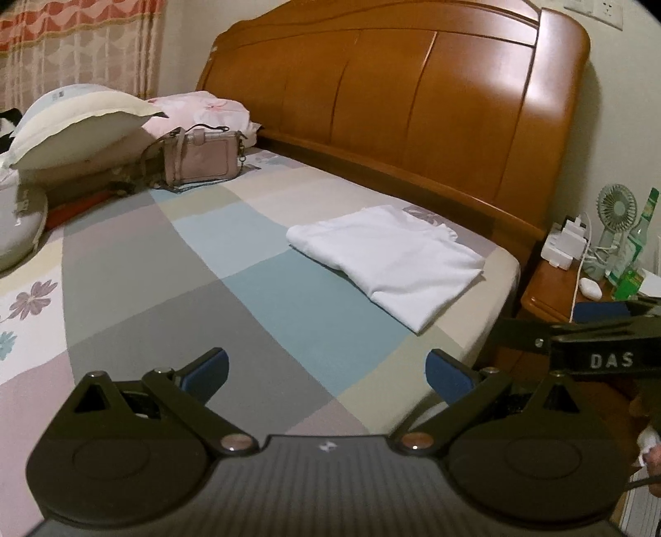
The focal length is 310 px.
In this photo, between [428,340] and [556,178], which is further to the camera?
[556,178]

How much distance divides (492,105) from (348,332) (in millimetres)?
561

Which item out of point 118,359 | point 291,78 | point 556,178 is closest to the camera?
point 118,359

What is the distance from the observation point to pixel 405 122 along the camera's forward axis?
66.3 cm

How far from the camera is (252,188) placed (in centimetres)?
70.6

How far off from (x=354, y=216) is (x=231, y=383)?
380 mm

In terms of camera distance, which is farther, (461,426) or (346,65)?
(346,65)

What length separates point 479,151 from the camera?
55.9cm

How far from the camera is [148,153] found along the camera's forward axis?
2.316 feet

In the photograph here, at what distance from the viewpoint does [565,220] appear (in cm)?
54.0

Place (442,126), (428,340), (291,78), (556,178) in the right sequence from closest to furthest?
1. (428,340)
2. (556,178)
3. (442,126)
4. (291,78)

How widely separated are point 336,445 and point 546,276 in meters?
0.551

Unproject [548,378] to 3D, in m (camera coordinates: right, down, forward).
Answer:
(0.070, 0.032, 0.077)

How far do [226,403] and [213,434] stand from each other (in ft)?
0.751

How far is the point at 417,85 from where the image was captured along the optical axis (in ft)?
2.020

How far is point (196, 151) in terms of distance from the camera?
2.285 ft

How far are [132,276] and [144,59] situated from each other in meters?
2.314

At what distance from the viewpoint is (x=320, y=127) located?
85.7 cm

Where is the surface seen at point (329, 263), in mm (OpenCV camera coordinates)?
(-1, -22, 451)

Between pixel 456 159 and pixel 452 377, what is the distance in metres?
0.622

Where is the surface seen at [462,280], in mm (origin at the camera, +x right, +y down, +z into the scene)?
(203, 2, 442)

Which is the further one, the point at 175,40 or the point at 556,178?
the point at 175,40

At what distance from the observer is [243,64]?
1.082 m
